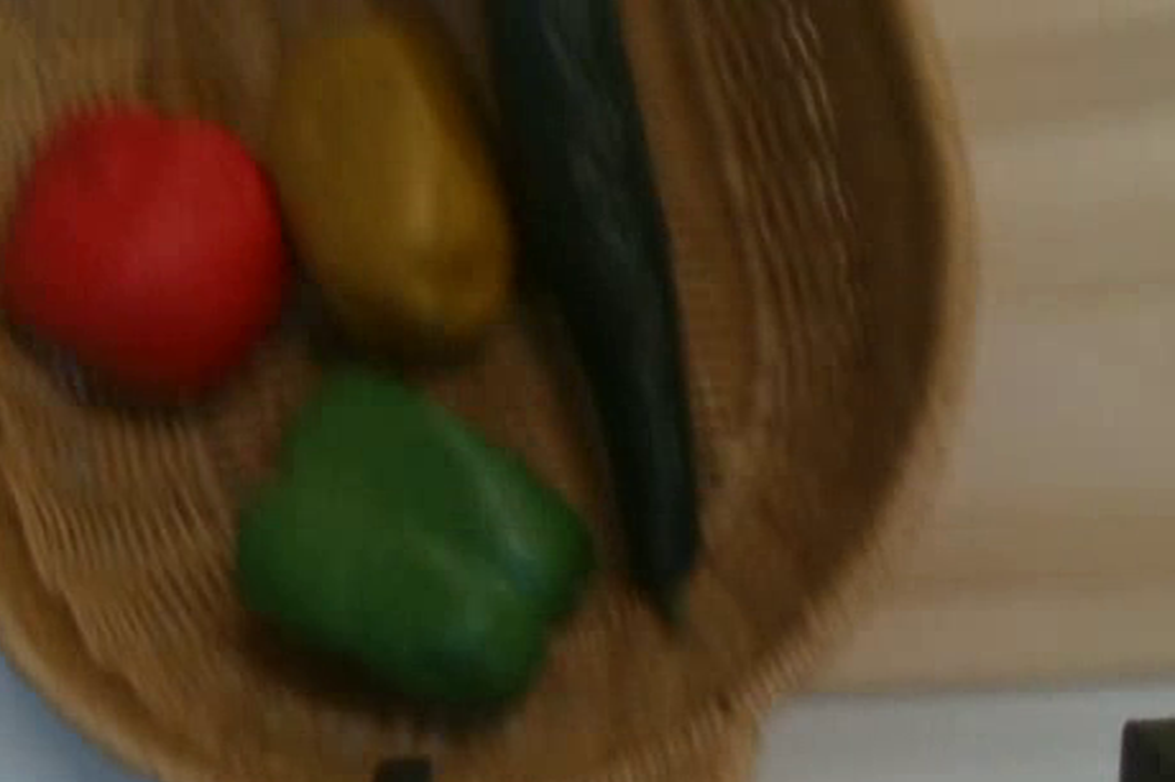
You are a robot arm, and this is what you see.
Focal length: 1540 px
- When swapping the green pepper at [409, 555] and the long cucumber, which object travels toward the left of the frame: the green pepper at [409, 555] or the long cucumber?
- the long cucumber
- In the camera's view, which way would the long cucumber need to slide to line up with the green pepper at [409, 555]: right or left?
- left
